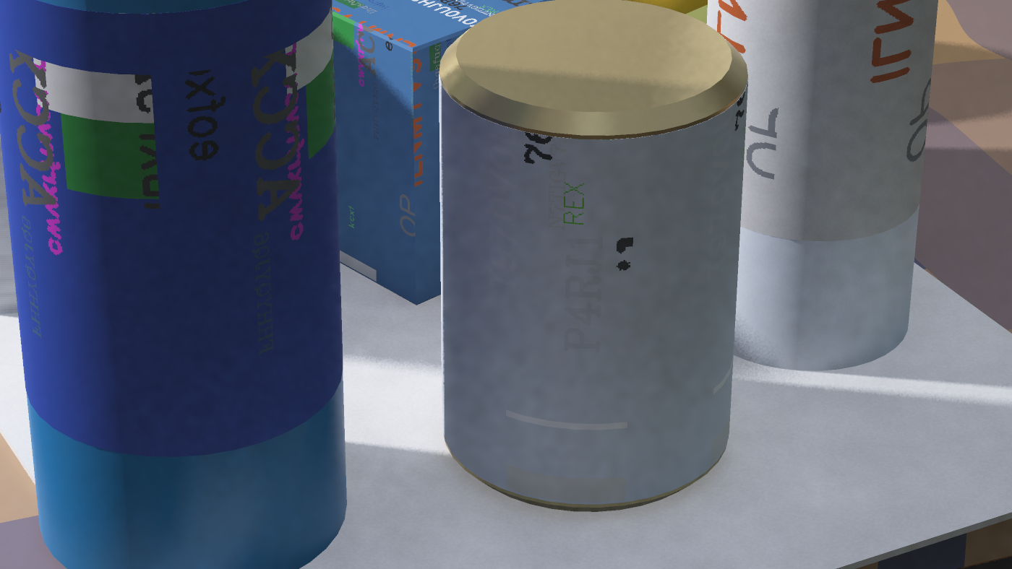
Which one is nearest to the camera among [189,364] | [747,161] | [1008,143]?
[189,364]

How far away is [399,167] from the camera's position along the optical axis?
729 mm

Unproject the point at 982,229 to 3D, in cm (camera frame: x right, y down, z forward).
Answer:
(14.3, -1.6, 79.1)

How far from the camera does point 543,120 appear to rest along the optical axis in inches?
23.76

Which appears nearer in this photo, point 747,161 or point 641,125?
point 641,125

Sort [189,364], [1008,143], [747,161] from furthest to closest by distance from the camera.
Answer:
[1008,143] > [747,161] > [189,364]

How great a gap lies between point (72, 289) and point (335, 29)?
0.544 ft

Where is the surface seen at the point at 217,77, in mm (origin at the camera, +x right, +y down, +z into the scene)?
(-61, -44, 561)

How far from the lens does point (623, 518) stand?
0.654 m

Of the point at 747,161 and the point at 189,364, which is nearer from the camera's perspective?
the point at 189,364

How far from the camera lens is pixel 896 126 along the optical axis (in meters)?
0.687

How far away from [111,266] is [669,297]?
0.134 meters

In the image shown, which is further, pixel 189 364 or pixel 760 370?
pixel 760 370

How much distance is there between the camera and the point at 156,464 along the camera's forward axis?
0.605 metres

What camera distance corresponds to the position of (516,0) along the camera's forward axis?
2.414ft

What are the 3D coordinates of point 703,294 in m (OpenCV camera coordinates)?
(0.047, 0.003, 0.634)

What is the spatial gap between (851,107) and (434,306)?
13.8cm

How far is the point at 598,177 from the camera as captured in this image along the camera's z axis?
0.606m

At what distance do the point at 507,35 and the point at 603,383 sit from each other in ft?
0.287

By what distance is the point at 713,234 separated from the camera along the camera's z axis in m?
0.629

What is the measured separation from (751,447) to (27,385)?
18.7 centimetres

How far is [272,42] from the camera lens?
0.566 meters
